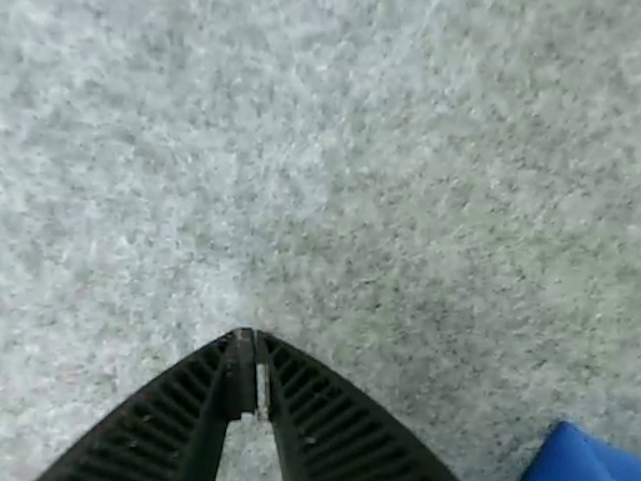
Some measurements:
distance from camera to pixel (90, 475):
8.3 cm.
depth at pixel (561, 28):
12.2 cm.
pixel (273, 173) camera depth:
12.0 cm.
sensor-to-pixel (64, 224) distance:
11.7 cm.
